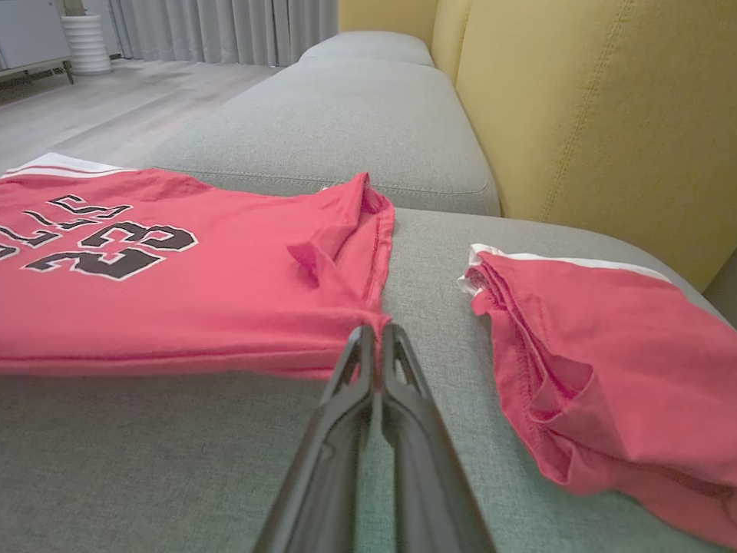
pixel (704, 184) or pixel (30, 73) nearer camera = pixel (704, 184)
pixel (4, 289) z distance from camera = 20.6 cm
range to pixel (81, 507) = 14.0 cm
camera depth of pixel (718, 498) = 14.5 cm
